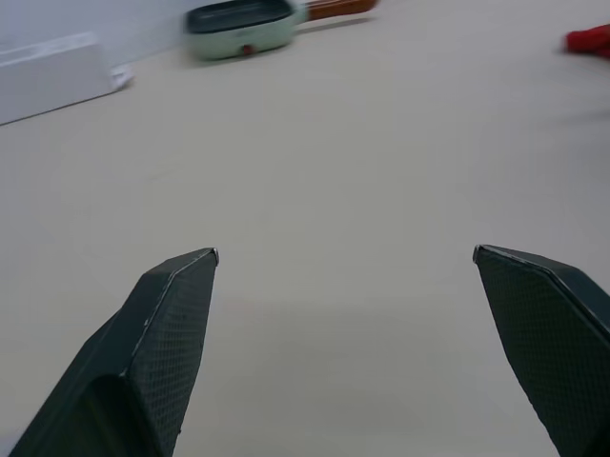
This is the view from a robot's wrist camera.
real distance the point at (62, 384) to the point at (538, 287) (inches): 3.4
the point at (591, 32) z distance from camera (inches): 15.3
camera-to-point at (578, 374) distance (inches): 2.5
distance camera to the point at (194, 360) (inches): 3.2
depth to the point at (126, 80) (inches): 21.7
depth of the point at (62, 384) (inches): 2.2
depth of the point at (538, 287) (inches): 2.9
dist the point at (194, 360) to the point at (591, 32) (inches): 19.8
